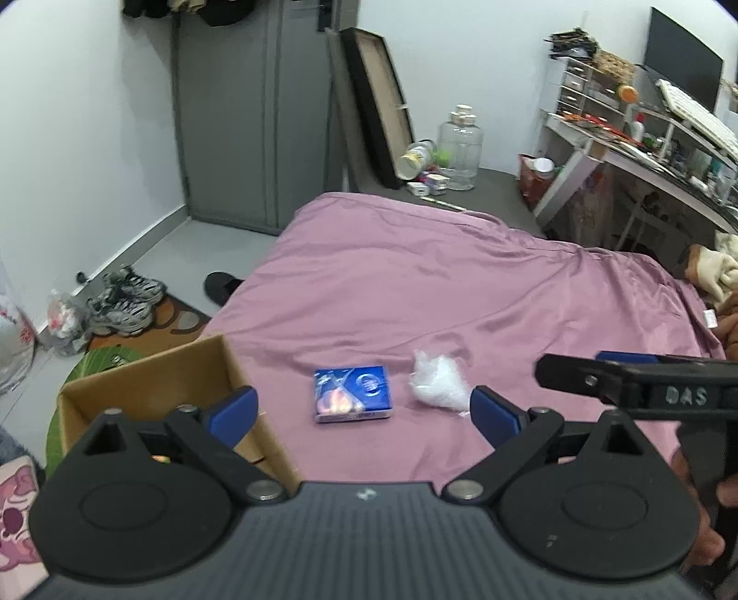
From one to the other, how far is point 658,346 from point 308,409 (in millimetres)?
559

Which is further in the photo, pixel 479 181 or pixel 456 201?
pixel 479 181

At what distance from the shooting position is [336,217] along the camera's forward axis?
0.576m

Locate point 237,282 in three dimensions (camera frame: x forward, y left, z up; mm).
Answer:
(1040, 405, 83)

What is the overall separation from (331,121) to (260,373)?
100.8 centimetres

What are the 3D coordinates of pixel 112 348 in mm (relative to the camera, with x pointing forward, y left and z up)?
(866, 796, -126)

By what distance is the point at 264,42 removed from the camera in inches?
35.47

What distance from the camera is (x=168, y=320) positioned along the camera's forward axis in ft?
3.260

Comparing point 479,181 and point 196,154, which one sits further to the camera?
point 196,154

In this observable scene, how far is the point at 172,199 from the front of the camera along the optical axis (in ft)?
4.412

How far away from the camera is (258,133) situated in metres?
1.151

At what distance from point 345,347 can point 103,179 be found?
1.192m

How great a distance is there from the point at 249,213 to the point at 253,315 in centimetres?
114.2

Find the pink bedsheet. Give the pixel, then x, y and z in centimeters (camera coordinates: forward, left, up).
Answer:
(415, 286), at (46.8, -6.8, 2.9)

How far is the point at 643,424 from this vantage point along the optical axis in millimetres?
295

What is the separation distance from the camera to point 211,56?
958 mm

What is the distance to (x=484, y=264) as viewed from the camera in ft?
1.699
